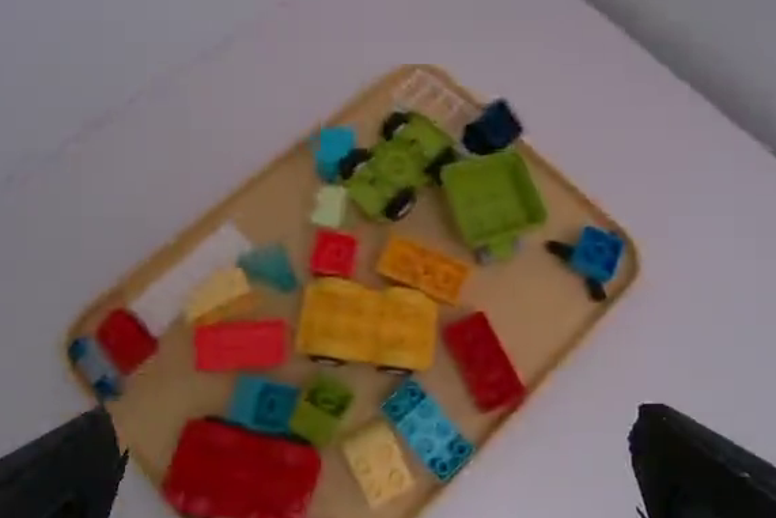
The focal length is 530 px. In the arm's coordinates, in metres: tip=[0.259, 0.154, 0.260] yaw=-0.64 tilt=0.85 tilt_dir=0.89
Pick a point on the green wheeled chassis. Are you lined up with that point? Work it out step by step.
Green wheeled chassis: at (398, 169)
Spot straight below the gripper: (360, 453)
Offset right in the picture ≈ 0.028 m
Offset up in the picture ≈ 0.208 m
Picture right, in the arm's axes = (cos(yaw), sin(yaw)) = (cos(-0.64), sin(-0.64)) = (0.802, -0.597)
Picture up, in the arm's axes = (-sin(yaw), cos(yaw)) = (0.597, 0.802)
Move = offset right × picture right + offset up × picture up = 0.028 × (0.802, -0.597) + 0.208 × (0.597, 0.802) = (0.147, 0.150) m
Target = tip + move = (0.259, 0.154) + (0.147, 0.150) = (0.406, 0.304) m
Distance to move = √(0.147² + 0.150²) = 0.210 m
Lined up (within 0.02 m)? 0.210 ≥ 0.02, so no
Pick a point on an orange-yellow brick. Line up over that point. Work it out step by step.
Orange-yellow brick: at (426, 268)
Spot straight below the gripper: (360, 453)
Offset right in the picture ≈ 0.047 m
Offset up in the picture ≈ 0.127 m
Picture right, in the arm's axes = (cos(yaw), sin(yaw)) = (cos(-0.64), sin(-0.64)) = (0.802, -0.597)
Picture up, in the arm's axes = (-sin(yaw), cos(yaw)) = (0.597, 0.802)
Move = offset right × picture right + offset up × picture up = 0.047 × (0.802, -0.597) + 0.127 × (0.597, 0.802) = (0.114, 0.074) m
Target = tip + move = (0.259, 0.154) + (0.114, 0.074) = (0.373, 0.228) m
Distance to move = √(0.114² + 0.074²) = 0.136 m
Lined up already (within 0.02 m)? 0.136 ≥ 0.02, so no
